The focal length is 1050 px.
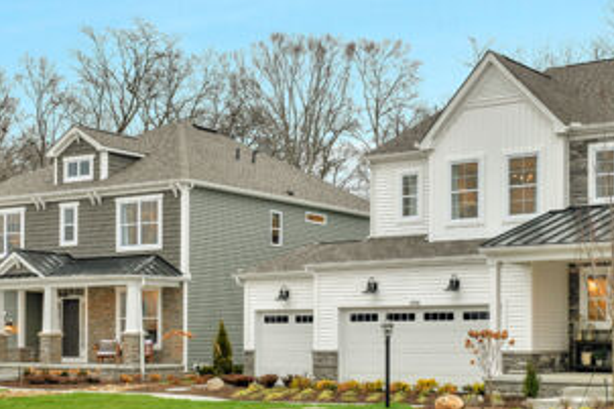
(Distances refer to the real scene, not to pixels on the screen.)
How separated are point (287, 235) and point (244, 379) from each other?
11.0 m

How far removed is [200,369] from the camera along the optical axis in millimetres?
30683

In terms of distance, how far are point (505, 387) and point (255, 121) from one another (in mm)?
35372

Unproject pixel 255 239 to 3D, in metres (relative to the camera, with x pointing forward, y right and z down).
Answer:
(36.30, -1.75, 1.19)

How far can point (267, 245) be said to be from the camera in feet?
121

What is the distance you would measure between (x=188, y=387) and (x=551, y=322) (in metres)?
10.1

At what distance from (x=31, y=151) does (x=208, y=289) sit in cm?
2717

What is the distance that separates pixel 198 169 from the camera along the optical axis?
3486 cm

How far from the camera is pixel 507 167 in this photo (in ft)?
84.0

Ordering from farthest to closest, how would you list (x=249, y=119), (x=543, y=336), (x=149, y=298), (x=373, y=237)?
(x=249, y=119)
(x=149, y=298)
(x=373, y=237)
(x=543, y=336)

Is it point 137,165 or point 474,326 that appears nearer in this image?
point 474,326

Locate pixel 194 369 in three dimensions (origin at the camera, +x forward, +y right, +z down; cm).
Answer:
(3311, -349, 513)

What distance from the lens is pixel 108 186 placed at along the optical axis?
1412 inches

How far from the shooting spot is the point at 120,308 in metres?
34.6

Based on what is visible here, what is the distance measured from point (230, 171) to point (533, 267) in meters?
15.4

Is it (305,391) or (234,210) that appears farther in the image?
(234,210)

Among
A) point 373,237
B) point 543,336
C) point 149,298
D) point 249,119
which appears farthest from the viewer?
point 249,119

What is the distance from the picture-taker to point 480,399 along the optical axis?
20599mm

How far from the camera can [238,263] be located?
35.7 m

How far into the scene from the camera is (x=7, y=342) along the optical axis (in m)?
36.7

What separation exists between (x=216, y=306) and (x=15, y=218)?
9.25 meters

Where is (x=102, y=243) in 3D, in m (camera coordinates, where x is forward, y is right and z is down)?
(36.26, -6.83, 1.32)

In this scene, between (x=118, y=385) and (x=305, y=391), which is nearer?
(x=305, y=391)
